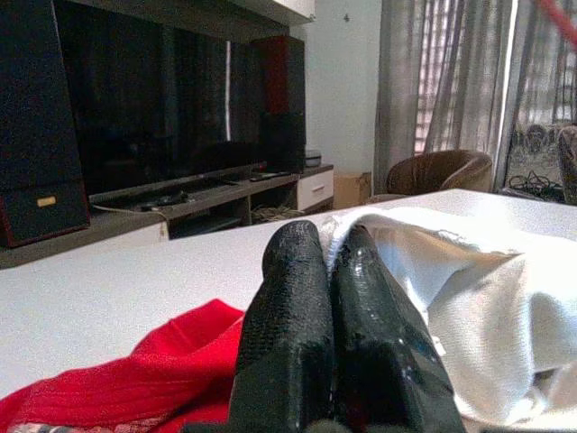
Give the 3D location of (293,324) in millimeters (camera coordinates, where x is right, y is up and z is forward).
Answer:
(0, -18, 58)

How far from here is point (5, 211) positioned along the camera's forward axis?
36.09 inches

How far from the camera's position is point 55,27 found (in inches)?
37.12

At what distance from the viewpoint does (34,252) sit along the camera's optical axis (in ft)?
3.10

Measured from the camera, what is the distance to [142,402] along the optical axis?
205mm

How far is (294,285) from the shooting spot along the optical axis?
0.07m

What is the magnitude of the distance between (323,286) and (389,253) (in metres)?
0.05

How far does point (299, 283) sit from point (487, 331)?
8.2 cm

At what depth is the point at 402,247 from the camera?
115 mm

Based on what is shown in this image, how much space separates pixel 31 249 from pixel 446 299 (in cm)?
110.5

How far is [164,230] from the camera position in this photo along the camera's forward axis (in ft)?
3.87

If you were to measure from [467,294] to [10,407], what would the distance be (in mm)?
251

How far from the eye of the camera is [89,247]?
3.348ft

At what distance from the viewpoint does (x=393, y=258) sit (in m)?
0.11

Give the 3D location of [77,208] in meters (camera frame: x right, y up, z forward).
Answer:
(-0.601, 0.011, 1.011)

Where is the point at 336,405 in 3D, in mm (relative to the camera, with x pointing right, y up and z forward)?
(7, -33, 62)
